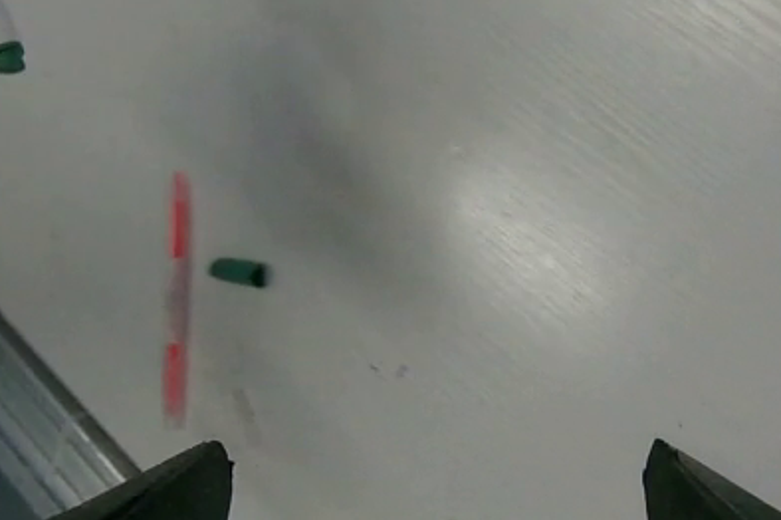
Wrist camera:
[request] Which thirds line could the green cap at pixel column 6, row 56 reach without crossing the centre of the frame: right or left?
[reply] Left.
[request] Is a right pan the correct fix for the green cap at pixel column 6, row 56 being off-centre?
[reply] No.
